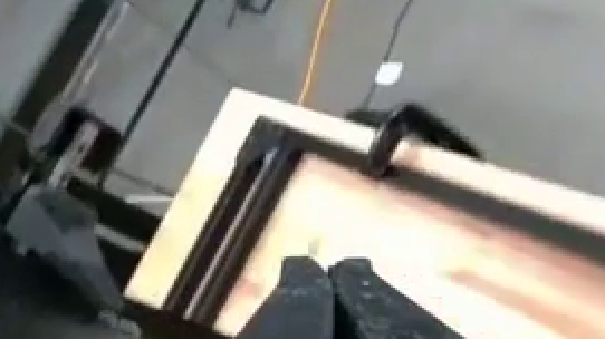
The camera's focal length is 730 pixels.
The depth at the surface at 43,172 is 38.8 centimetres.
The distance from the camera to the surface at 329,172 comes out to 71.1 centimetres.
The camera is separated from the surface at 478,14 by 178.7 centimetres.
